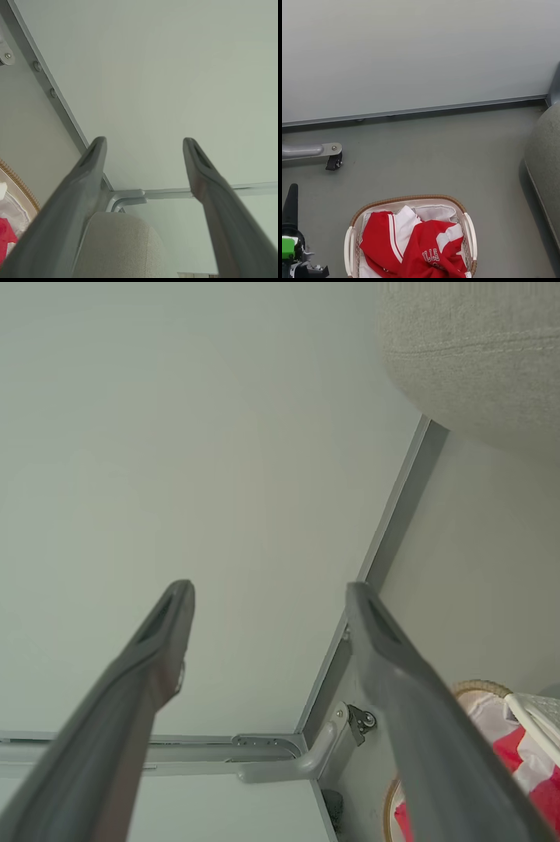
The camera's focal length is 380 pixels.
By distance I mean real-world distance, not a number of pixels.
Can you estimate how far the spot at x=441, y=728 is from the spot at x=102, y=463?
631 mm
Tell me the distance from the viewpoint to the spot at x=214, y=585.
730 mm
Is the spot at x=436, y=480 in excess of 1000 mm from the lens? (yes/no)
No
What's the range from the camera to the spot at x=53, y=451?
558 mm
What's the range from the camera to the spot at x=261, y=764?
818 mm
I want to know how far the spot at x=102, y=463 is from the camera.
585 mm
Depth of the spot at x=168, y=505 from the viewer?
640 mm
